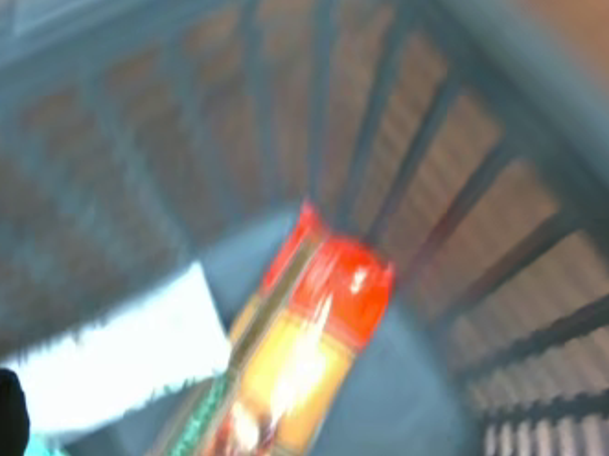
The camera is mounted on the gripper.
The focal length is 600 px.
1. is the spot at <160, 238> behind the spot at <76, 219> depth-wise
Yes.
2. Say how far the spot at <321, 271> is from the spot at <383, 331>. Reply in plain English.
Between the spot at <321, 271> and the spot at <383, 331>, the distance is 6.5 centimeters.
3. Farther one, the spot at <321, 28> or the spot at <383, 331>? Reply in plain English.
Between the spot at <321, 28> and the spot at <383, 331>, the more distant from the lens is the spot at <383, 331>.
